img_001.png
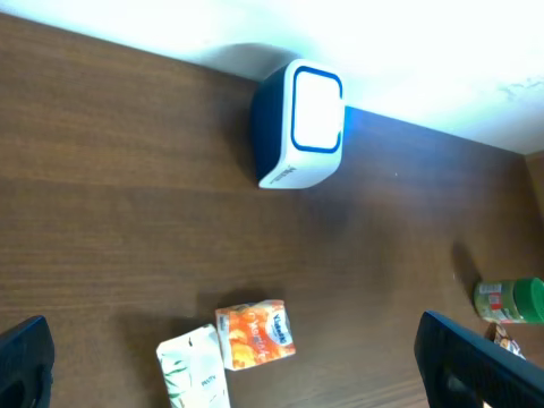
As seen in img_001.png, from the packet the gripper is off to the right.
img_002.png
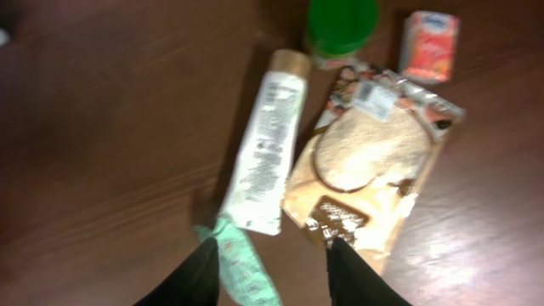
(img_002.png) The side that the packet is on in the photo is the right.
